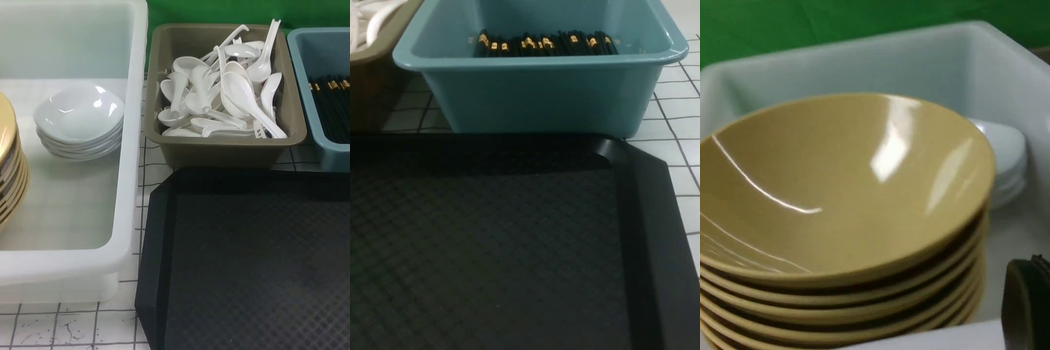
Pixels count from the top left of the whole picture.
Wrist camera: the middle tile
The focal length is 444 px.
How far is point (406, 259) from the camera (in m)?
0.296
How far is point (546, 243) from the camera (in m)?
0.306
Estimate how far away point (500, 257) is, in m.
0.296
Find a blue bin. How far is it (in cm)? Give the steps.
Location: (533, 95)
Edges: (401, 67), (662, 67)
Apparent span = 662 - 401 = 261 px
True span: about 19.7 cm
Depth = focal length * true span / apparent span = 444 * 19.7 / 261 = 33.5 cm
